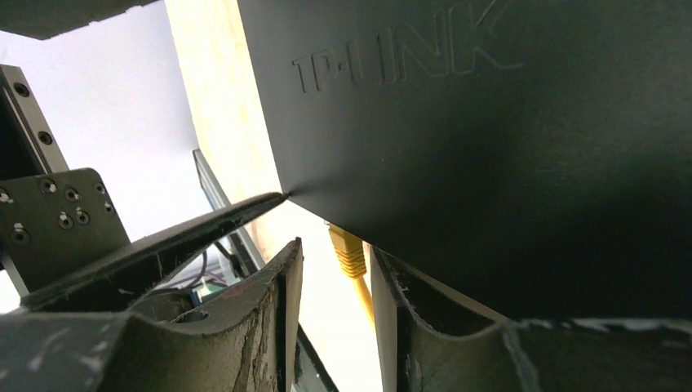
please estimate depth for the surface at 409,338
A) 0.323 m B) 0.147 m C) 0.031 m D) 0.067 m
D)
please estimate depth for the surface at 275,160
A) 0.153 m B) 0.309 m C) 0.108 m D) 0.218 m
A)
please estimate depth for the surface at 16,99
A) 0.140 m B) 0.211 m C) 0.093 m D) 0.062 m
A)
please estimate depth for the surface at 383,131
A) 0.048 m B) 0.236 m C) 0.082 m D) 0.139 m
C)
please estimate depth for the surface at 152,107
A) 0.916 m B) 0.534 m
B)
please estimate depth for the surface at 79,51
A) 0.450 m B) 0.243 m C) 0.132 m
A)
